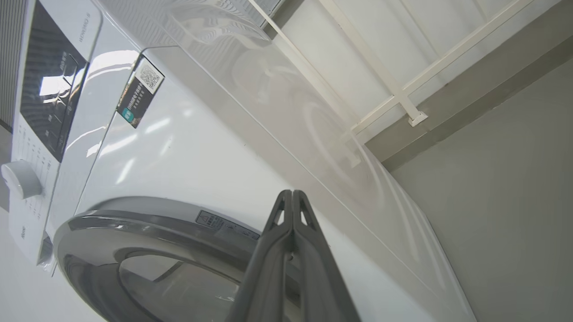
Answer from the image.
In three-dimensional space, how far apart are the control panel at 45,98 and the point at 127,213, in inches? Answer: Roughly 5.5 inches in a straight line.
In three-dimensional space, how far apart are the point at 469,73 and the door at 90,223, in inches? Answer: Roughly 51.3 inches in a straight line.
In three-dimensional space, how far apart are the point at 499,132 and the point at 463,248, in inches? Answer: Roughly 17.6 inches in a straight line.
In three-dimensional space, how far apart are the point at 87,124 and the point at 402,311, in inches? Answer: Roughly 15.2 inches in a straight line.
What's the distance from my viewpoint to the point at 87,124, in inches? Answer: Somewhere near 7.9 inches.
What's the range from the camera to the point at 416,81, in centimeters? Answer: Approximately 89.7 centimeters.
